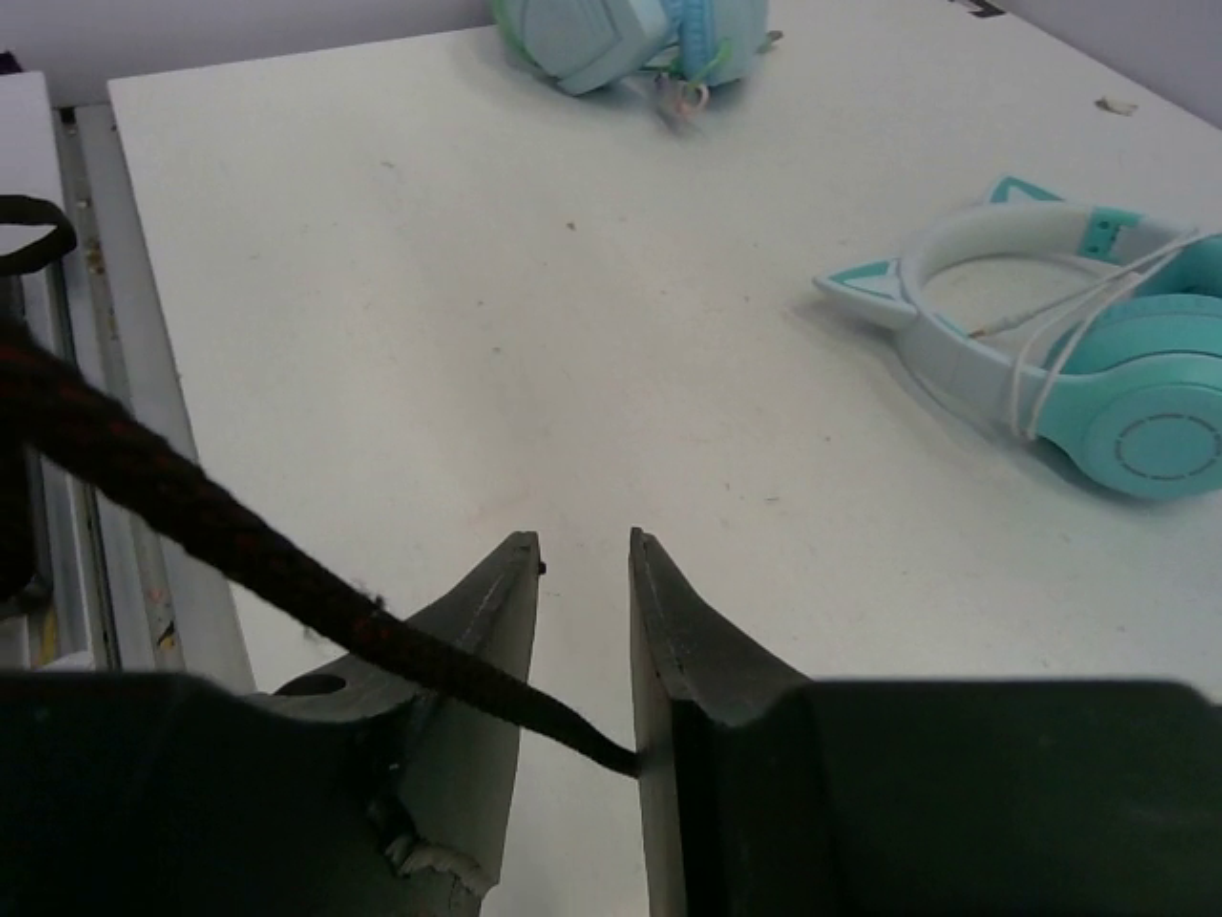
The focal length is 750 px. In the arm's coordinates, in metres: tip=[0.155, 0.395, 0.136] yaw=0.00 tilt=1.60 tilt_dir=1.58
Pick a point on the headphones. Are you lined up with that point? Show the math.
Headphones: pixel (587, 42)
Where the gripper would land, going straight down: (564, 762)
Offset right in the picture ~ -0.009 m (as if seen from straight overhead; perspective puts the point's pixel right of the landing spot)
Offset up in the picture ~ 0.404 m
Picture right, in the arm's axes = (cos(yaw), sin(yaw)) = (cos(0.00), sin(0.00)) = (1.000, 0.000)
Picture up, in the arm's axes = (-sin(yaw), cos(yaw)) = (0.000, 1.000)
Move = offset right * picture right + offset up * picture up = -0.009 * (1.000, 0.000) + 0.404 * (0.000, 1.000) = (-0.009, 0.404) m
Goal = tip + move = (0.155, 0.395) + (-0.009, 0.404) = (0.146, 0.799) m
Distance to move = sqrt((-0.009)**2 + 0.404**2) = 0.404 m
Lined up (within 0.02 m)? 0.404 >= 0.02, so no
